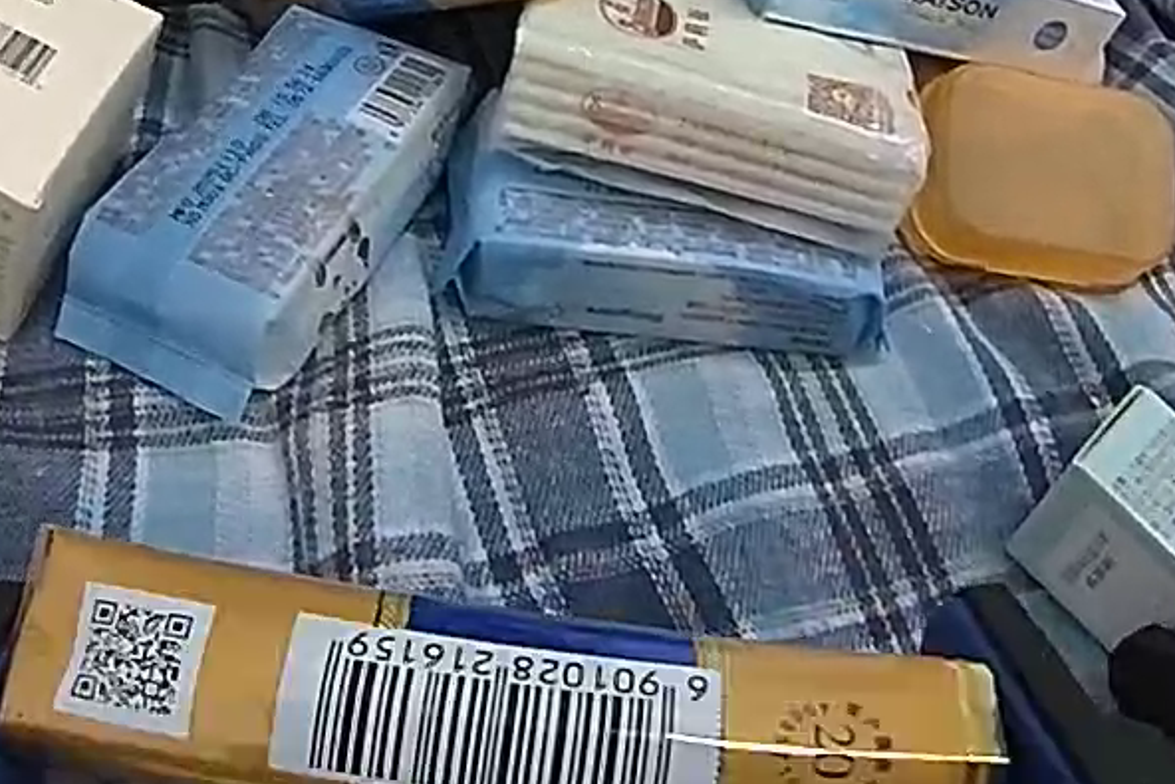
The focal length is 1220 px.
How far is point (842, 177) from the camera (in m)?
0.201
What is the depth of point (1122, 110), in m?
0.232
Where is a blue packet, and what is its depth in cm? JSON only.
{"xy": [205, 278], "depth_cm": 19.0}
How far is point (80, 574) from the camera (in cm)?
9.3
